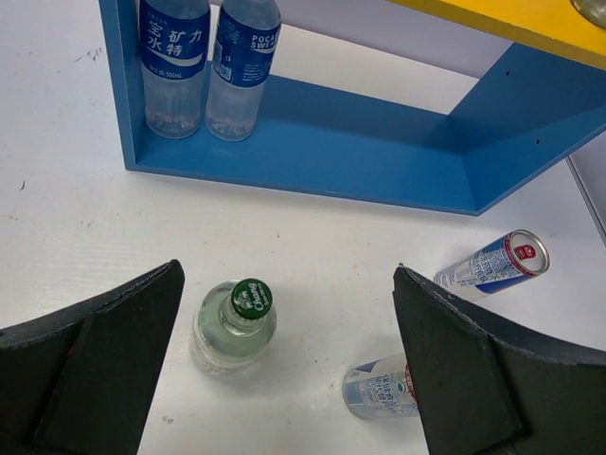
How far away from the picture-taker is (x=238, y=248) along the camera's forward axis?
16.93 inches

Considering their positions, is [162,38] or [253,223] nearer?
[162,38]

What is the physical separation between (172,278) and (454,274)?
0.40 m

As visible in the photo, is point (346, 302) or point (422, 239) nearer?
point (346, 302)

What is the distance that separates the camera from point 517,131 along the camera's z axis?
1.674 ft

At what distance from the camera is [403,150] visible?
22.91 inches

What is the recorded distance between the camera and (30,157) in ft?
1.32

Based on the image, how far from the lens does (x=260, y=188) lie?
47.7 centimetres

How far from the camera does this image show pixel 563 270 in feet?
1.93

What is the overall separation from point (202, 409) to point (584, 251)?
0.66 meters

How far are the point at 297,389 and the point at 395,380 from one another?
0.391 ft

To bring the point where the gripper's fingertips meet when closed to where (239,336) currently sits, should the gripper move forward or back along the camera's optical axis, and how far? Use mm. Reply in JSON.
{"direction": "forward", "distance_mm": 108}

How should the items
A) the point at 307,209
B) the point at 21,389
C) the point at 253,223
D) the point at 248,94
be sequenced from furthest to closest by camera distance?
the point at 307,209, the point at 253,223, the point at 248,94, the point at 21,389

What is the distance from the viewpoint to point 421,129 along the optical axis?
618 millimetres

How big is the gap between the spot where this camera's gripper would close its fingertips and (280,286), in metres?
0.28

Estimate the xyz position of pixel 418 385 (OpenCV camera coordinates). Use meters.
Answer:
(0.037, 0.050, 0.118)

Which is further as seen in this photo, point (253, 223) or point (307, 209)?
point (307, 209)

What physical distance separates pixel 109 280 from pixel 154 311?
0.29 metres

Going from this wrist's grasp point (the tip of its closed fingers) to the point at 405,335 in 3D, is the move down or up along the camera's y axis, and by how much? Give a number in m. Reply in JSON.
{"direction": "down", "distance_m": 0.020}

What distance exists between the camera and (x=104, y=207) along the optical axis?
15.85 inches

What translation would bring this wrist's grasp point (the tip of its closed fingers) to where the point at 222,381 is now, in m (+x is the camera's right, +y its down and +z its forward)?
(-0.072, 0.131, 0.213)

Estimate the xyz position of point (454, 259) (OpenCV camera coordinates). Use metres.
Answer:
(0.219, 0.042, 0.528)

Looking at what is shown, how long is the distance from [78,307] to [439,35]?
77.3 cm

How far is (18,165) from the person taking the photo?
39.4 cm

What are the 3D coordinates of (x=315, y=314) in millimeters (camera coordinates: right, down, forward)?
(16, 96, 425)

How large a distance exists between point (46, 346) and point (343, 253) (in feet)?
1.36

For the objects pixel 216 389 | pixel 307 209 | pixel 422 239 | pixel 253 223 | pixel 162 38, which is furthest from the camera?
pixel 422 239
